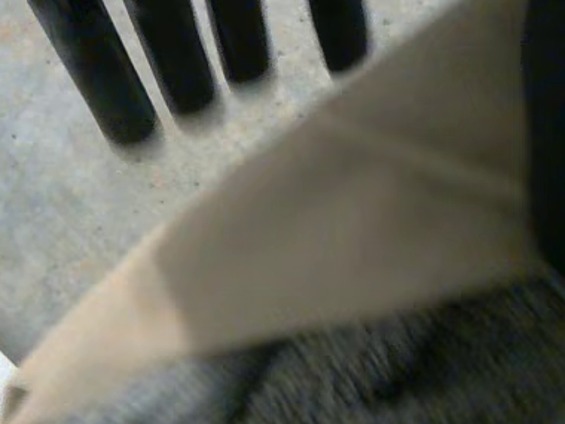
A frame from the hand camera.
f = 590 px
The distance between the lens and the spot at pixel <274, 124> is 48.5 cm.
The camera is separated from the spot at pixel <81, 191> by 47.8 cm.
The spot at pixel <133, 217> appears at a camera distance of 48.0 cm.
